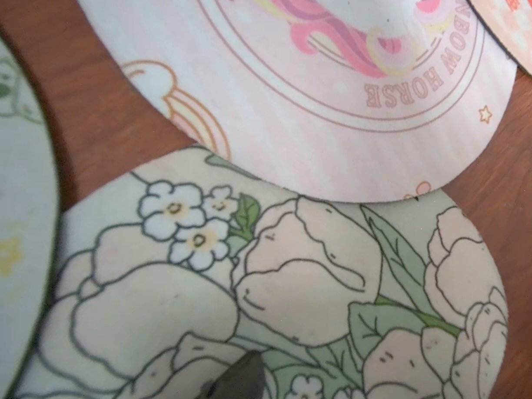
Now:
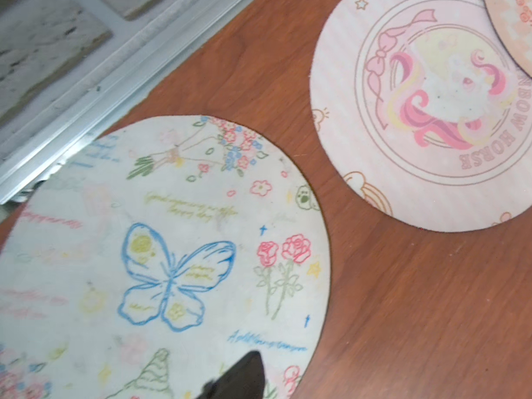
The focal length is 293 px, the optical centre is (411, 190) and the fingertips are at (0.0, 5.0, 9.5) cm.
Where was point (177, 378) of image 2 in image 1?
out of view
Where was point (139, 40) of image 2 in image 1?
out of view
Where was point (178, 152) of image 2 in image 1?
out of view
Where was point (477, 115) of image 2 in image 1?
[397, 33]
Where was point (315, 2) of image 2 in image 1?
out of view
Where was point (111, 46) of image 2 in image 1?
out of view
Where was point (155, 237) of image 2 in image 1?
out of view
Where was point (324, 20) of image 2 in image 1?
out of view
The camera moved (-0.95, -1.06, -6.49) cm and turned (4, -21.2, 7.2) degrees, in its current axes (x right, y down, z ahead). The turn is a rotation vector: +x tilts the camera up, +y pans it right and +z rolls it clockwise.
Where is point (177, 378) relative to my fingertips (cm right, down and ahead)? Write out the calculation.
Same point in image 1: out of view, so can't triangulate
Depth ≈ 15.2 cm
Right of the camera ≈ -12.2 cm
Down from the camera ≈ 9.1 cm
From the fingertips = (right, down, depth) - fingertips = (-12.2, 9.1, 15.2) - (0.0, 5.0, 9.5) = (-12.2, 4.1, 5.7) cm
Would closing now pinch that exact spot? no
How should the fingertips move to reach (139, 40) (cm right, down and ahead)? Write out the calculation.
Same point in image 1: out of view, so can't triangulate
Depth ≈ 18.4 cm
Right of the camera ≈ -17.1 cm
Down from the camera ≈ -8.9 cm
From the fingertips = (right, down, depth) - fingertips = (-17.1, -8.9, 18.4) - (0.0, 5.0, 9.5) = (-17.1, -13.9, 8.9) cm
Would closing now pinch that exact spot? no
